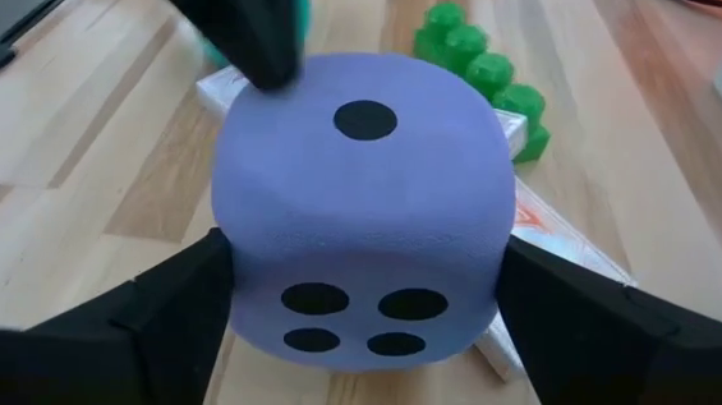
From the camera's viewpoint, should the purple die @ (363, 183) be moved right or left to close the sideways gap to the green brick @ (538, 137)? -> right
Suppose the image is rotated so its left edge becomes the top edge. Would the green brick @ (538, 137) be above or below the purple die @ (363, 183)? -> below
